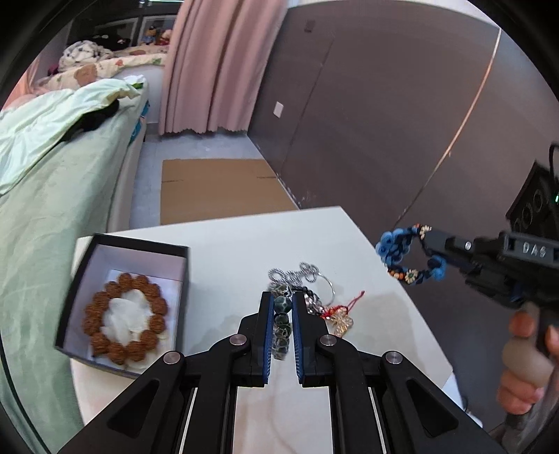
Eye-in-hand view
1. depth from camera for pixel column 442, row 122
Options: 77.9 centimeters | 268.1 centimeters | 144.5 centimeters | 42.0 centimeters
42.0 centimeters
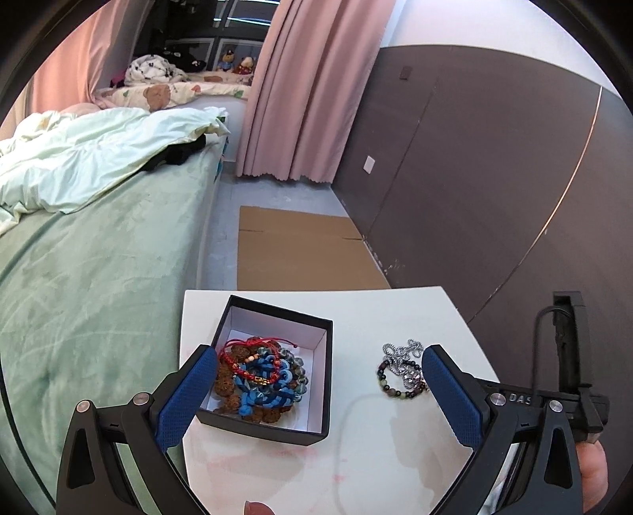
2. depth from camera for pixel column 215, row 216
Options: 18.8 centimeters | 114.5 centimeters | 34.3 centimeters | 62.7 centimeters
114.5 centimeters
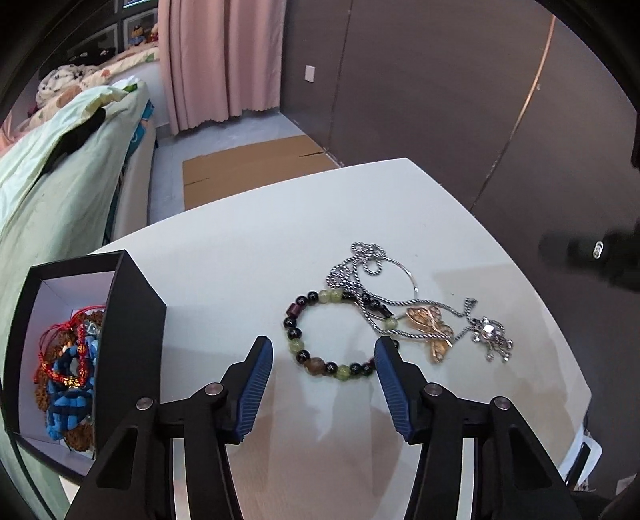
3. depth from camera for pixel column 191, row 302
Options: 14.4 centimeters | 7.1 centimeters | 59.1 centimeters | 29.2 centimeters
14.4 centimeters
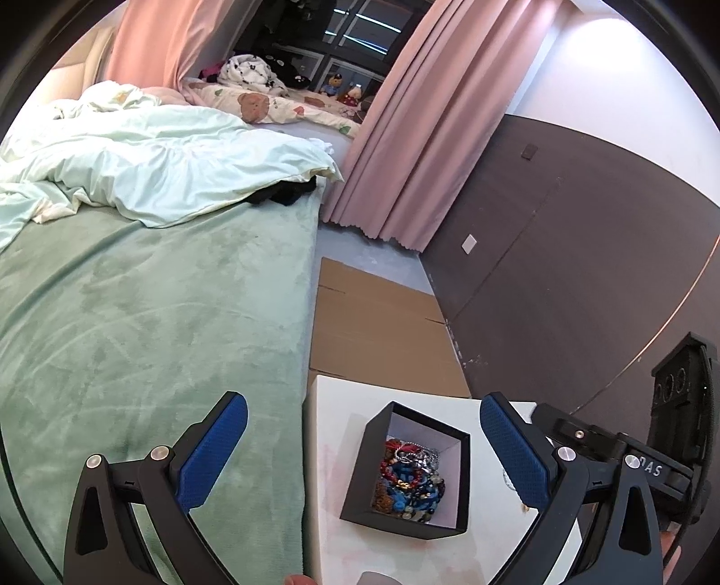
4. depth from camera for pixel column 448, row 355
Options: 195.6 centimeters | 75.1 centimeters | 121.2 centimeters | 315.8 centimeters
121.2 centimeters
